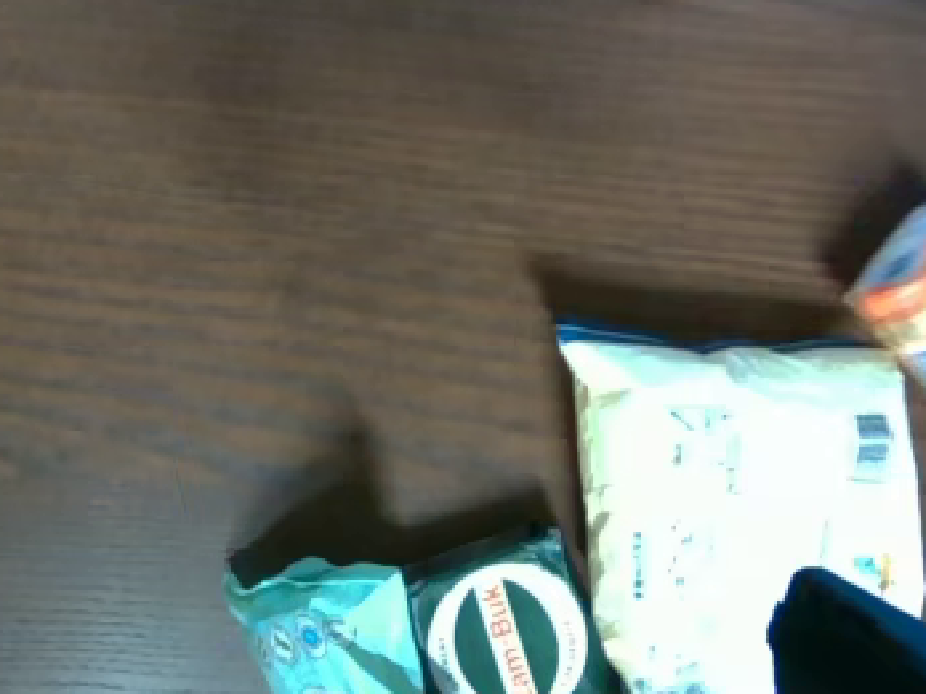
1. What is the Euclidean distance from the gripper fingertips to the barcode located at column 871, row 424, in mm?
Roughly 267 millimetres.
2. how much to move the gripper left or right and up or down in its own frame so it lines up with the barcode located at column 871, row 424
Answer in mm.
178 millimetres right, then 90 millimetres down.
